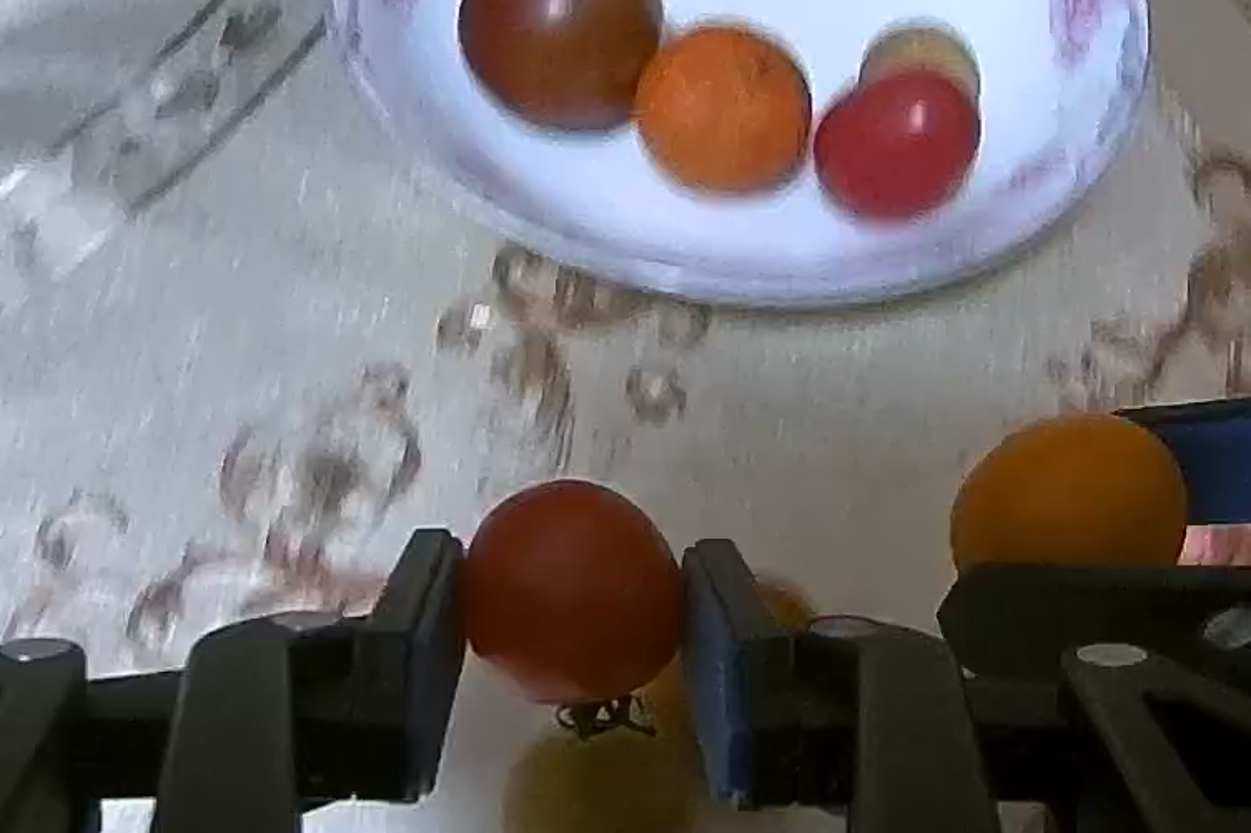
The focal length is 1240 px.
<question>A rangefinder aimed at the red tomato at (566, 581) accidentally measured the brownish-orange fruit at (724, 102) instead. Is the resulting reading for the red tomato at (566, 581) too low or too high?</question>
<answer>Too high</answer>
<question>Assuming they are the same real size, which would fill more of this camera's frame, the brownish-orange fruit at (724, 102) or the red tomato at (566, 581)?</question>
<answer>The red tomato</answer>
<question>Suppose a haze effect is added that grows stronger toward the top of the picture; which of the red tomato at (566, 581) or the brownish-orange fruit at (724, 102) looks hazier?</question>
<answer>The brownish-orange fruit</answer>
